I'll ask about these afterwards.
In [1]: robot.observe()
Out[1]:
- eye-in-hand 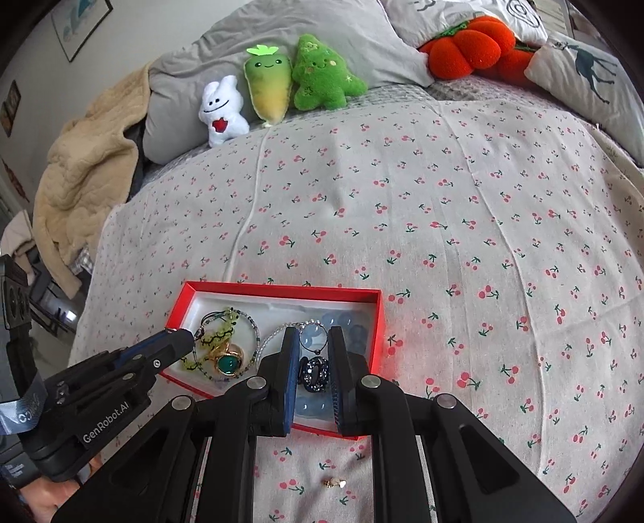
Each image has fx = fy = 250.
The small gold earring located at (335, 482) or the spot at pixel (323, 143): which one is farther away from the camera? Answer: the spot at pixel (323, 143)
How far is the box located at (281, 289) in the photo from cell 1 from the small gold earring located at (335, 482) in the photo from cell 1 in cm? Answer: 15.0 centimeters
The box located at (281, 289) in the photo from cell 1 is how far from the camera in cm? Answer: 17.8 centimeters
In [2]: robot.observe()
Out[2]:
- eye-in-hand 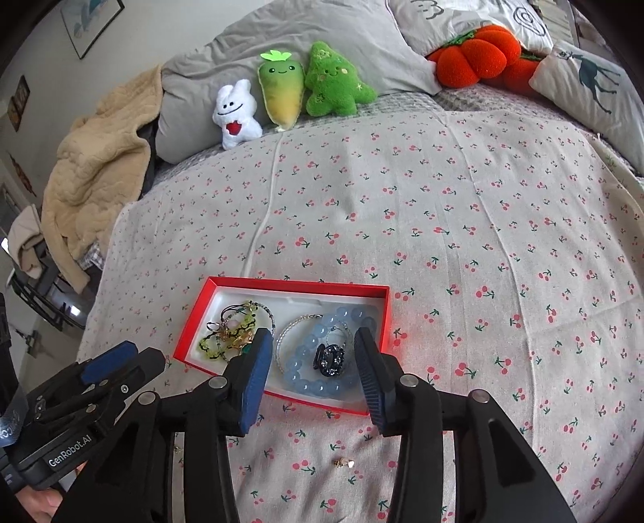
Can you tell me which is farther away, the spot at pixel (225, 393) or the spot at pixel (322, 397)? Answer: the spot at pixel (322, 397)
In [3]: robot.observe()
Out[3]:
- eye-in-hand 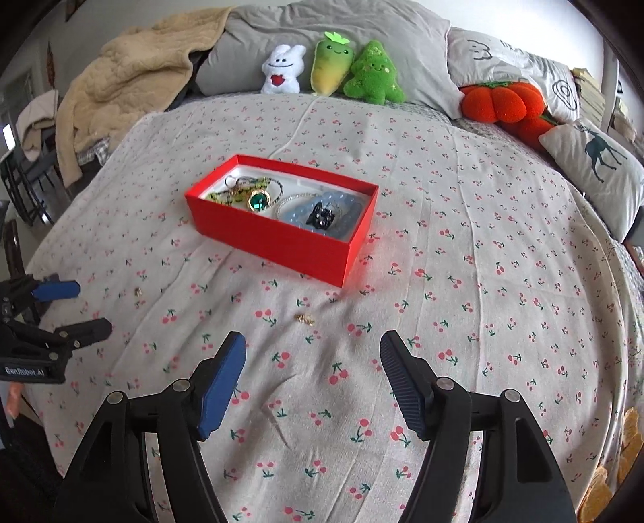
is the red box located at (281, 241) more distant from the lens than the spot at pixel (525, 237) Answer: no
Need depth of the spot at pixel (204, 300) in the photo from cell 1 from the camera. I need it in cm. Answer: 21.3 centimeters
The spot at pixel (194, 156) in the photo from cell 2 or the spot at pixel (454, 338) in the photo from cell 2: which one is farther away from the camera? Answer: the spot at pixel (194, 156) in the photo from cell 2
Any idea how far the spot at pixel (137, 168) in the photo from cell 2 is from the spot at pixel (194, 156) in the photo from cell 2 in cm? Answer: 22.6 centimeters
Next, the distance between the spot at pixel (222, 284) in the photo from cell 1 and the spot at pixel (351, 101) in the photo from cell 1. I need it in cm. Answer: 50.4 centimeters
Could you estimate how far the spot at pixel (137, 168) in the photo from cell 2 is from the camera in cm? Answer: 65.6 centimeters
